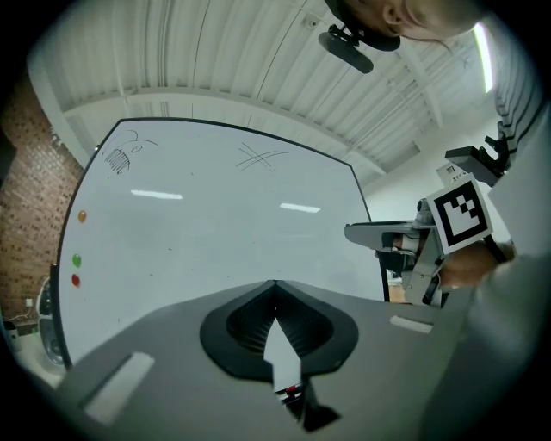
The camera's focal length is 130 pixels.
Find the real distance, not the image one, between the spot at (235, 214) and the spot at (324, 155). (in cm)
55.9
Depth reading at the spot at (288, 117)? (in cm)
134.0
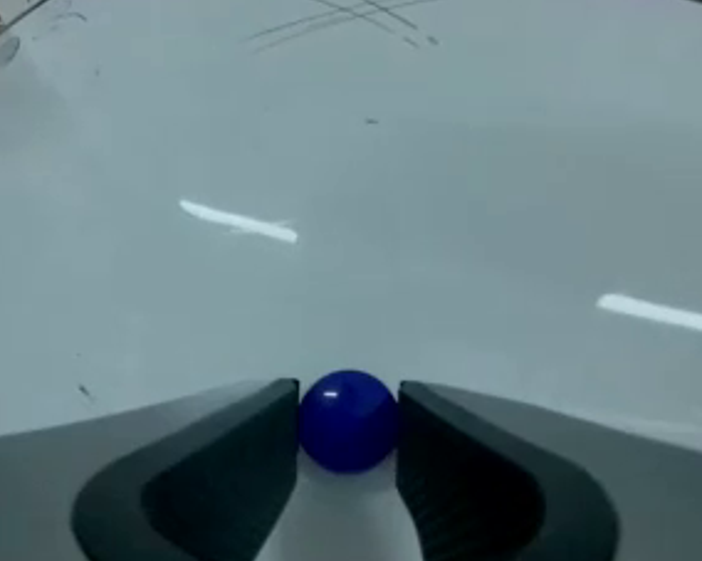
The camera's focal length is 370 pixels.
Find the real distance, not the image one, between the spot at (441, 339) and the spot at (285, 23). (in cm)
25.1
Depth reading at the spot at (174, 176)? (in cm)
16.9
